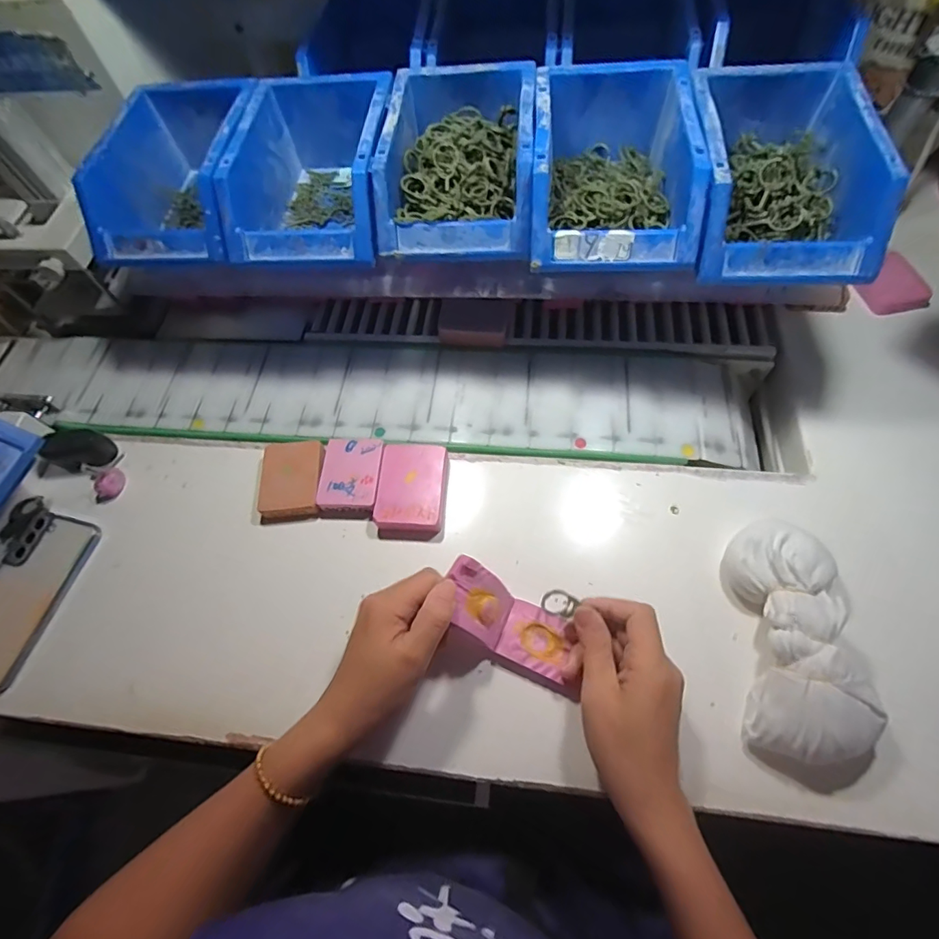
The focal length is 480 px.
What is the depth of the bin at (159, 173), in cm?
43.3
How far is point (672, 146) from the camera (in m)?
0.356
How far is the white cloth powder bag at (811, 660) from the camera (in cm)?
34.7
